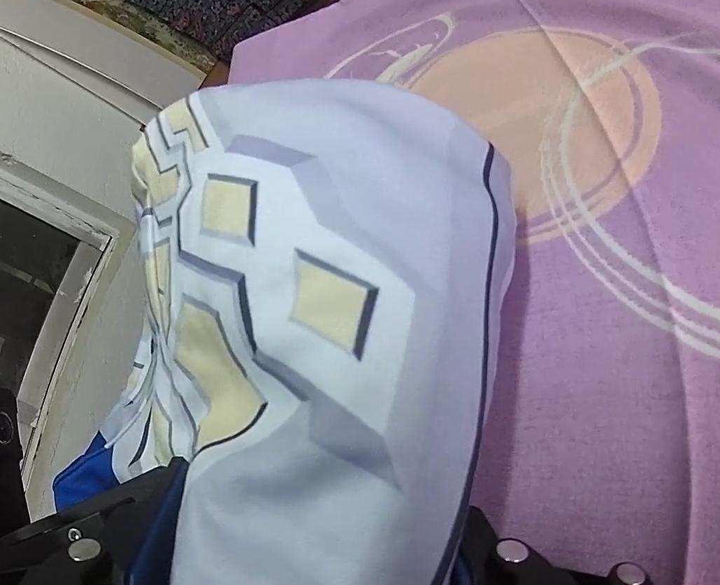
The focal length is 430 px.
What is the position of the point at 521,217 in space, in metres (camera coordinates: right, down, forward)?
(0.059, -0.029, 0.147)

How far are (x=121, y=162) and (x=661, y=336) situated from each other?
127.6 centimetres

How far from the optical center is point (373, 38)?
12.99 inches

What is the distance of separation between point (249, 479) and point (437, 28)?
0.32 meters

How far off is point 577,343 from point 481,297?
0.140 feet

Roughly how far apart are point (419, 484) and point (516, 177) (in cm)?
12.7

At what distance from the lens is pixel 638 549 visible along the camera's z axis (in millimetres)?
71

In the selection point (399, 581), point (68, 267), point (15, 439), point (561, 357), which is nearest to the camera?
point (399, 581)

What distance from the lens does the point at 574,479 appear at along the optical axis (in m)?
0.09

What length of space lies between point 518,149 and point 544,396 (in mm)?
104

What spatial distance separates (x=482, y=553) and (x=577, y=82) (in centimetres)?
18.3

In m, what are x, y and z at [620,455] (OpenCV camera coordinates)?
(0.067, 0.037, 0.088)

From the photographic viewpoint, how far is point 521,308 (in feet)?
0.42

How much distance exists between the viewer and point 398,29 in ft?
1.02

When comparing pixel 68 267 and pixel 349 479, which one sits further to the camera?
pixel 68 267

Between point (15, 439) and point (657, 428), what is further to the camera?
point (15, 439)

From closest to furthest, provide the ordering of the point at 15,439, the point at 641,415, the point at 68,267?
the point at 641,415
the point at 15,439
the point at 68,267

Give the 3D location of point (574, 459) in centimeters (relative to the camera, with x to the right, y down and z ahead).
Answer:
(5.7, 4.0, 9.6)

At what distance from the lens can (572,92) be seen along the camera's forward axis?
0.16 m

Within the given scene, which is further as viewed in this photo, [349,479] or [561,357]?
[561,357]

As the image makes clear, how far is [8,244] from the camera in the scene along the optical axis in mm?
880

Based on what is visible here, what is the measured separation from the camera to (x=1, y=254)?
86.4 centimetres

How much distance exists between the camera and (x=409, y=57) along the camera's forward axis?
27.6 centimetres
